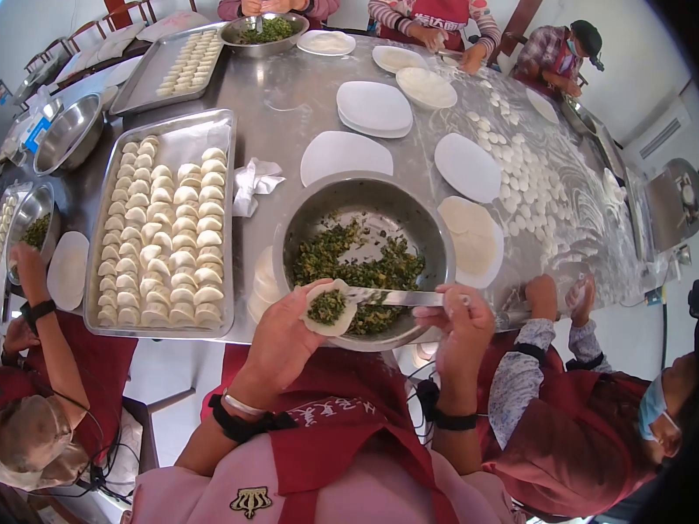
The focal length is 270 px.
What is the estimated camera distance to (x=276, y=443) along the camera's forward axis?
236mm

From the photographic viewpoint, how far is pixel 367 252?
496 mm

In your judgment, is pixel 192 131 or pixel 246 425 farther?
pixel 192 131

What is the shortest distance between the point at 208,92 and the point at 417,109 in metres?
0.60

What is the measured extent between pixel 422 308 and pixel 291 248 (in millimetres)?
229

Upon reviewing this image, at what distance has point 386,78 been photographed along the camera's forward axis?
2.207ft

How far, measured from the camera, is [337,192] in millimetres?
457

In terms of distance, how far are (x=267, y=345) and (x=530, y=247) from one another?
655mm

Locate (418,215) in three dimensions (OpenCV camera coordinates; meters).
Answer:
(0.126, -0.082, 0.469)

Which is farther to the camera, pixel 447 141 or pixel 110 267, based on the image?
pixel 447 141

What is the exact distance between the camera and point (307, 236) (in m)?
0.47

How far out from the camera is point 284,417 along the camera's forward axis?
30.1 centimetres

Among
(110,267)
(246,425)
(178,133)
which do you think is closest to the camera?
(246,425)

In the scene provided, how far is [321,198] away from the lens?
17.55 inches

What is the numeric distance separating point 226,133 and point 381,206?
0.38 metres

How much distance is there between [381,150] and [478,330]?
41.6cm

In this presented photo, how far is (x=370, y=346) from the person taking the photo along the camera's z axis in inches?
14.63

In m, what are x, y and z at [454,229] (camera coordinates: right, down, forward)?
(0.216, -0.065, 0.519)

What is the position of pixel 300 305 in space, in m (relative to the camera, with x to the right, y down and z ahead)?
(-0.054, 0.048, 0.289)

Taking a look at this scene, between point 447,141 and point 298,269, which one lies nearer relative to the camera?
point 298,269

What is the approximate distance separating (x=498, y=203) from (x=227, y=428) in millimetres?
710

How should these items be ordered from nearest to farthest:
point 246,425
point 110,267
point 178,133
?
point 246,425 → point 110,267 → point 178,133

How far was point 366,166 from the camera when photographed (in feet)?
1.72
